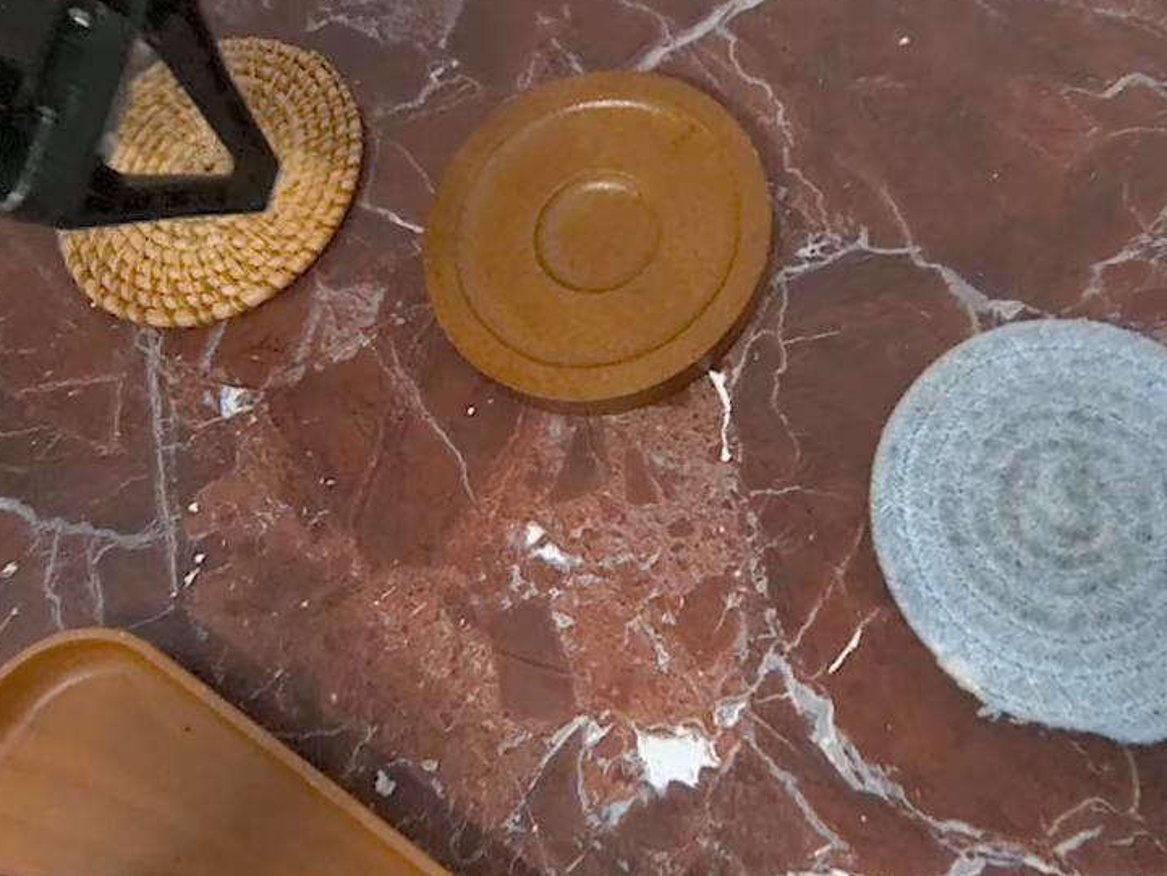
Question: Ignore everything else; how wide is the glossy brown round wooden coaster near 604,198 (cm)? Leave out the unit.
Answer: 10.7

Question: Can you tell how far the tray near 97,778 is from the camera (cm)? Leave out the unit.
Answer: 30.0

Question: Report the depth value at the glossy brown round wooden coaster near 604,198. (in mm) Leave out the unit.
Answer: 345

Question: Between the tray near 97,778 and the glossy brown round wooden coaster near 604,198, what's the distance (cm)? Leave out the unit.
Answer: 21.0

